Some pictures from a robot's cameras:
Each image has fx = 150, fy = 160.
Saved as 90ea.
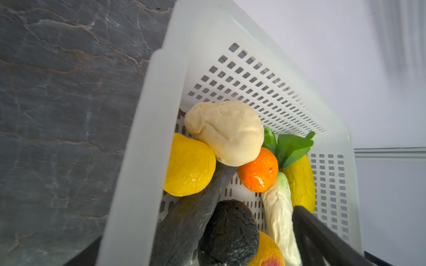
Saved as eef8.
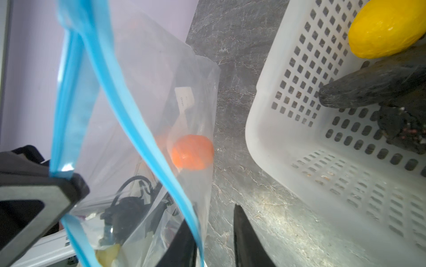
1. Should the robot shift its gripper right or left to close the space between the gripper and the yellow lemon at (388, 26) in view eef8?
Right
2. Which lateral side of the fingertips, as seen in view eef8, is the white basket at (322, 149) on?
Right
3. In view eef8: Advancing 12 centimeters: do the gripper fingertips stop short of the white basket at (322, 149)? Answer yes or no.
No
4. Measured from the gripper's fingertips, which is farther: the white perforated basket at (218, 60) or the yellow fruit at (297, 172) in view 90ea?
The yellow fruit
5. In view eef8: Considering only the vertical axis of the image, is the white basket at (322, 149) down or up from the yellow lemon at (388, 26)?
Down
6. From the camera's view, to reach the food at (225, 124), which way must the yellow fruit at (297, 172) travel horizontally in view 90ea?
Left
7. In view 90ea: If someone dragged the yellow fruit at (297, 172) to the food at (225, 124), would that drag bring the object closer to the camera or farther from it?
Closer
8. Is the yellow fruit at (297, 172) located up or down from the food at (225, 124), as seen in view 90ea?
Down
